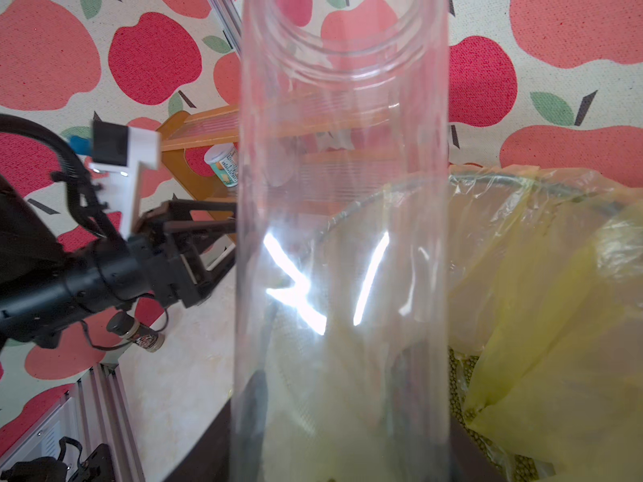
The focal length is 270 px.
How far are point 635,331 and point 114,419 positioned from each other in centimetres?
75.3

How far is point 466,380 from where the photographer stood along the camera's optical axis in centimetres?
31.2

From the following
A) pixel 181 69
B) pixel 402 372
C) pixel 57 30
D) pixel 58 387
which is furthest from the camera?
pixel 58 387

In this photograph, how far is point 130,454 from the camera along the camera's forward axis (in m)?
0.489

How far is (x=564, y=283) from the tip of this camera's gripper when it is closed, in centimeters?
15.2

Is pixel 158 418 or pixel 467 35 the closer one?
pixel 467 35

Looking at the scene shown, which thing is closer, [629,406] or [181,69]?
[629,406]

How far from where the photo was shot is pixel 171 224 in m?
0.224

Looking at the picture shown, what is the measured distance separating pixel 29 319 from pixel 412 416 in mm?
270

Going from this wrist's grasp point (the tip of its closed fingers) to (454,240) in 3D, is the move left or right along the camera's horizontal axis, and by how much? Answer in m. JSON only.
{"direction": "right", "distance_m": 0.102}

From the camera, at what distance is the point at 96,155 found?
200 mm

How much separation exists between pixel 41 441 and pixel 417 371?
87.9 centimetres

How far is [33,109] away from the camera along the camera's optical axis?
0.479 metres

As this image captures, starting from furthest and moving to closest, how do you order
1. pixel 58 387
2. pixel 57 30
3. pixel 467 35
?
pixel 58 387
pixel 57 30
pixel 467 35

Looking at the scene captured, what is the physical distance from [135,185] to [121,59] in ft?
1.642

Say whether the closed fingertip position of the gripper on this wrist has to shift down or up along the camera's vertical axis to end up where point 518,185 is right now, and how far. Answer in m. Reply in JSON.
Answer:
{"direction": "up", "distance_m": 0.082}

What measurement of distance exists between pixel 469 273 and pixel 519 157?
346mm

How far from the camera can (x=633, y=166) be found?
1.163ft

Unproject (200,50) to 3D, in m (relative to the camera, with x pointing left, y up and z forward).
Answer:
(0.278, 0.411, 0.619)

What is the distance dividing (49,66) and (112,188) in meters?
0.475

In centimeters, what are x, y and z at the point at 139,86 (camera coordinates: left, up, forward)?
(37.8, 30.0, 56.6)

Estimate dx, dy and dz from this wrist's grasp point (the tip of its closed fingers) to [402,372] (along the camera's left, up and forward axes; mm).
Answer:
(-15, 19, -33)

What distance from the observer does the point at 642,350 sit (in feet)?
0.360

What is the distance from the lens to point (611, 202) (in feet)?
0.431

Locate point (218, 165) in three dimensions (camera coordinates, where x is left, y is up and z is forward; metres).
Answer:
(0.215, 0.148, 0.569)

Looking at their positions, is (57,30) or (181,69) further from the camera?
(181,69)

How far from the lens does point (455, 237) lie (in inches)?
8.19
